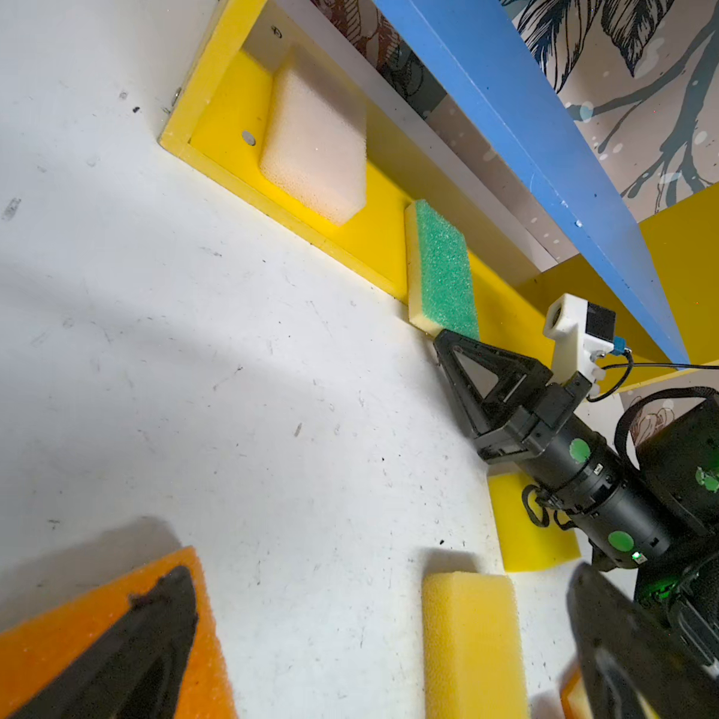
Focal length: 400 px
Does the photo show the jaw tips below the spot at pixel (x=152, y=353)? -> Yes.
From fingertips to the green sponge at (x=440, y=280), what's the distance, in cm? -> I'd put it at 27.7 centimetres.
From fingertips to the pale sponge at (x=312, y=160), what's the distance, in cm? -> I'd put it at 24.2 centimetres.
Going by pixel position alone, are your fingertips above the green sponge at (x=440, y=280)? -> No.
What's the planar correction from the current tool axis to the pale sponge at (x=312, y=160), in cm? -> It's 4.0 centimetres left and 7.3 centimetres up in the gripper's frame.
